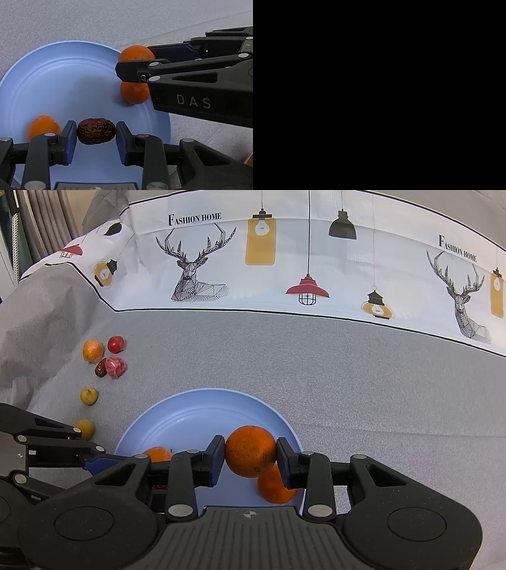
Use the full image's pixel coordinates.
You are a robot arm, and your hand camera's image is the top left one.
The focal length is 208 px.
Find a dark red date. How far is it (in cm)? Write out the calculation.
Pixel: (96, 130)
Edge pixels: (95, 118), (96, 144)
Apparent span = sqrt((96 - 95)^2 + (144 - 118)^2) = 26 px
Real span ≈ 1.9 cm
Depth = focal length * real span / apparent span = 208 * 1.9 / 26 = 15.2 cm
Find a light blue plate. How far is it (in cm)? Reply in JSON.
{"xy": [53, 79], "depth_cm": 24.6}
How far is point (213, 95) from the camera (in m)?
0.085
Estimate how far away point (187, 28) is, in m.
0.387
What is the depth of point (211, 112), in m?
0.089
